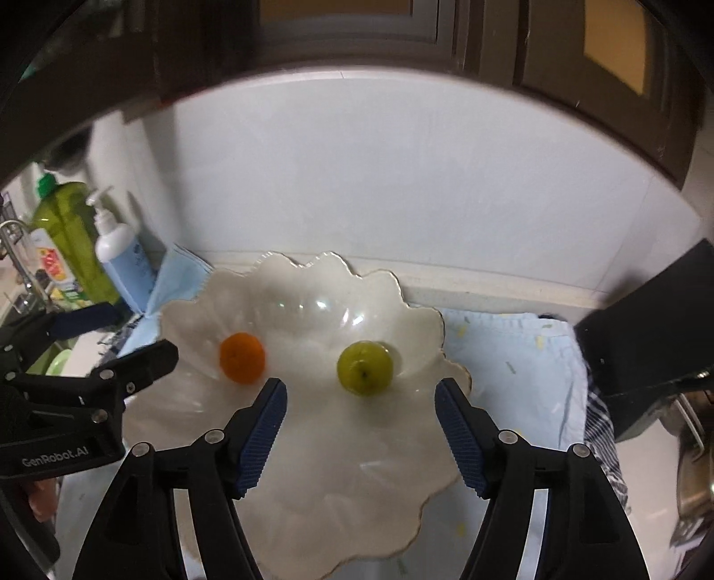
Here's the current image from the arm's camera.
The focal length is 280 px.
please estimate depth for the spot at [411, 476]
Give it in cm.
The spot at [411, 476] sits about 16.2 cm away.
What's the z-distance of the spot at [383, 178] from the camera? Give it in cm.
Looks like 22.1 cm.
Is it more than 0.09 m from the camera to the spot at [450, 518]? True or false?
true
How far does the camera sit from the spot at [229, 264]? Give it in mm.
Its depth is about 306 mm.
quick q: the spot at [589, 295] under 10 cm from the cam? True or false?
false
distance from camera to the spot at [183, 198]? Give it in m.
The depth is 0.242 m.
